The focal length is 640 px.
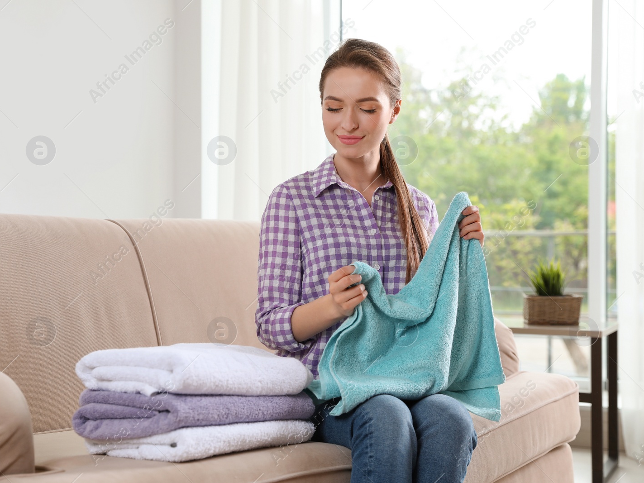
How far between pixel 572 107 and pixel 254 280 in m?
2.30

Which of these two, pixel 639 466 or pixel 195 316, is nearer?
pixel 195 316

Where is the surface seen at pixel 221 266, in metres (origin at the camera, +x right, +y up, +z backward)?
(-0.28, -0.07, -1.76)

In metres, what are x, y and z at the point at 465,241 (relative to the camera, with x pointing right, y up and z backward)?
(0.29, 0.00, -1.28)

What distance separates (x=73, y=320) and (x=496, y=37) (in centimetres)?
252

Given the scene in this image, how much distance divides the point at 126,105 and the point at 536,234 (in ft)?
7.98

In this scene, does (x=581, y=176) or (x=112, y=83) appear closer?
(x=112, y=83)

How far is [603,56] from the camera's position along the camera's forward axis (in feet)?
9.05

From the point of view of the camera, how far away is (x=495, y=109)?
383 centimetres

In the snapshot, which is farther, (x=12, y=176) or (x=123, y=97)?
(x=123, y=97)

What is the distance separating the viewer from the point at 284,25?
294 centimetres

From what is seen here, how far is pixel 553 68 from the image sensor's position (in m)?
3.08

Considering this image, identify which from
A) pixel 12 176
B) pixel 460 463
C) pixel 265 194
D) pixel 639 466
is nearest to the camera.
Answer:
pixel 460 463

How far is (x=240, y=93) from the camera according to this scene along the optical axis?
2.99 m

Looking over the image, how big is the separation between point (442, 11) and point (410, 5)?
16cm

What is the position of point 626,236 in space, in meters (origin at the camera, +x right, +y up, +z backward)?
(1.22, 0.02, -2.59)

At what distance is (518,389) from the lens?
65.4 inches

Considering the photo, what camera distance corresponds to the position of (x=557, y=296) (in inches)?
94.0

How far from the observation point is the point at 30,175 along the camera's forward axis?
2148 mm

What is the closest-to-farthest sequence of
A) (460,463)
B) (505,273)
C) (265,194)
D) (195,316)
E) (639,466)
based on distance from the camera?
(460,463) → (195,316) → (639,466) → (265,194) → (505,273)

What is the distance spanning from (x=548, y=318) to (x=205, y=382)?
172cm

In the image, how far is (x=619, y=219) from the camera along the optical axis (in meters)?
2.61

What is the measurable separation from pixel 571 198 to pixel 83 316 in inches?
146
